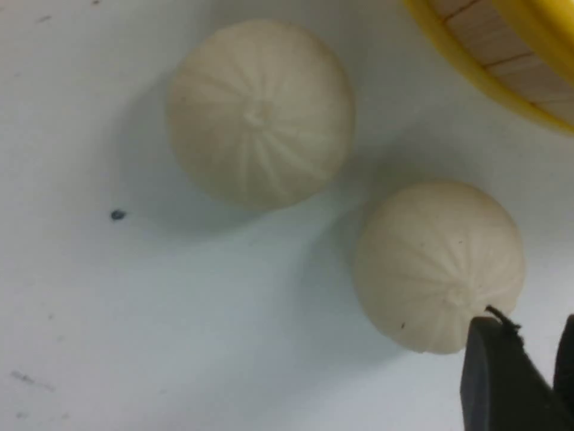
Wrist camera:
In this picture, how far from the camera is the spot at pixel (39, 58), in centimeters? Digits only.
16.9

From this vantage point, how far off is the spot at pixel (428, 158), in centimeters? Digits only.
17.5

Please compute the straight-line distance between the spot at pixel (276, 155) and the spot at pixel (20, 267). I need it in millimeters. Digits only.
97

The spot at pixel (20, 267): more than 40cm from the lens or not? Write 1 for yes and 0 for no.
0

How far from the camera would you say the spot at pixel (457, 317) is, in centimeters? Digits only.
14.5

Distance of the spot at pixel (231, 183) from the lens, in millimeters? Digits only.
138

